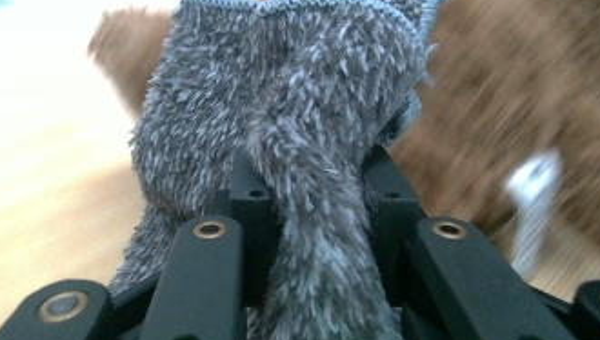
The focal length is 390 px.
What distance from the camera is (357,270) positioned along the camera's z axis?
0.232 ft

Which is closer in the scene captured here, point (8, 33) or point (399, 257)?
point (399, 257)

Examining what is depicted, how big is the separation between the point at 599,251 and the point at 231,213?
20.9 centimetres

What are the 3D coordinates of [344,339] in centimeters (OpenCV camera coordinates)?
(0.7, 2.8, 6.4)

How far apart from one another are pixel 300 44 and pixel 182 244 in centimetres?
6.2

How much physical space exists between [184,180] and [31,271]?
131 mm

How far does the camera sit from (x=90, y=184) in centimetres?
23.1

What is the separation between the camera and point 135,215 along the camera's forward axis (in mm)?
218

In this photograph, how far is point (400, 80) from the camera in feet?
0.323

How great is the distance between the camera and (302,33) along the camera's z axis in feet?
0.344

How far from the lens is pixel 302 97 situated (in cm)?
9.5

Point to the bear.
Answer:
(488, 95)

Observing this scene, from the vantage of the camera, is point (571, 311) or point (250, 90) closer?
point (571, 311)

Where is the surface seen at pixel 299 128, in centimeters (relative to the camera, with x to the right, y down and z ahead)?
(0.0, -1.0, 9.2)

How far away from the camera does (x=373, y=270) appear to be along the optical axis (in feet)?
0.240

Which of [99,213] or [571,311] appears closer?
[571,311]

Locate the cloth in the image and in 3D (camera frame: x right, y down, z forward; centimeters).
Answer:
(299, 95), at (0.0, -1.8, 9.5)

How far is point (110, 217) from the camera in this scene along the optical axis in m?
0.216
